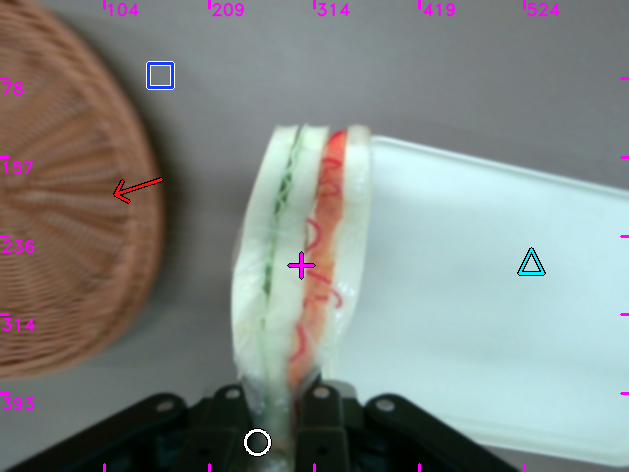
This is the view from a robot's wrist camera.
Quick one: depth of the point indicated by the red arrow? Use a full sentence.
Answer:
Seen from the camera, the point indicated by the red arrow lies at a depth of 11.6 inches.
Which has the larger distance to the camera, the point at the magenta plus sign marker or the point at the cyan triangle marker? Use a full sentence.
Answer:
As for the point at the magenta plus sign marker and the point at the cyan triangle marker, the farther away is the point at the cyan triangle marker.
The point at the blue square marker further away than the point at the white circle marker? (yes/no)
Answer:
Yes.
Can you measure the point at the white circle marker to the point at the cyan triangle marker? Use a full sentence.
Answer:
The straight-line distance between the point at the white circle marker and the point at the cyan triangle marker is 11.9 inches.
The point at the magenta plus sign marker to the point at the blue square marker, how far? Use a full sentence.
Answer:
The segment joining the point at the magenta plus sign marker and the point at the blue square marker has a length of 9.1 inches.
